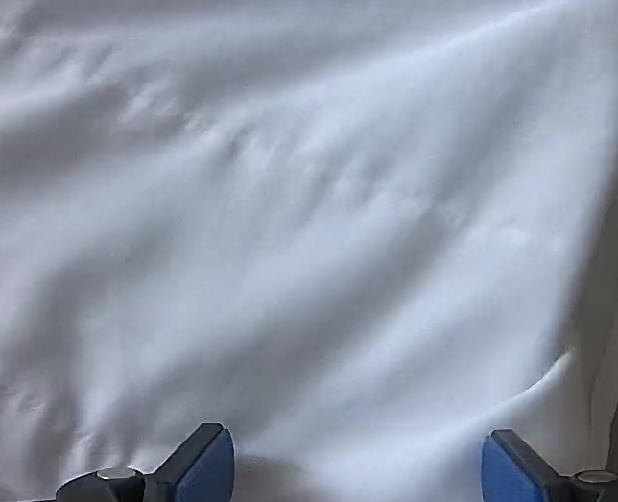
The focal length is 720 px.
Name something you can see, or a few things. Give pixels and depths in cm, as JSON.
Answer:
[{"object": "white shirt", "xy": [116, 105], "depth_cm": 18.9}]

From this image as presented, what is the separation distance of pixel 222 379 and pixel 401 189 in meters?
0.074

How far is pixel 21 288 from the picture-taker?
158 mm

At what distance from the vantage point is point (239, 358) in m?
0.163

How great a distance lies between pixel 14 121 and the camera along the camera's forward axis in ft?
0.590

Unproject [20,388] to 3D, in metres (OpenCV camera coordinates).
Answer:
(-0.064, 0.030, 0.148)

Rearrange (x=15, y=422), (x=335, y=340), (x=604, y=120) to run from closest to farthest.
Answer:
(x=15, y=422) < (x=335, y=340) < (x=604, y=120)

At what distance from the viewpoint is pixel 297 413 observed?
15.8cm

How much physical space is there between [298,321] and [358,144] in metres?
0.059

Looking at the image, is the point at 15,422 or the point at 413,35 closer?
the point at 15,422

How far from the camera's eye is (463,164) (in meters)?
0.200

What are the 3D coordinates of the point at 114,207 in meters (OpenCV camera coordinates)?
(-0.049, -0.011, 0.175)

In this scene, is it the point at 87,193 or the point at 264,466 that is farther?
the point at 87,193

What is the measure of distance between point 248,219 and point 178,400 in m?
0.050

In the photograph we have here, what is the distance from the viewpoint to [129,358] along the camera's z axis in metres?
0.159

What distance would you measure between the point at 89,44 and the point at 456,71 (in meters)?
0.110

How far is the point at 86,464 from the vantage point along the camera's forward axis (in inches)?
5.72

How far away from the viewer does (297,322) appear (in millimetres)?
169
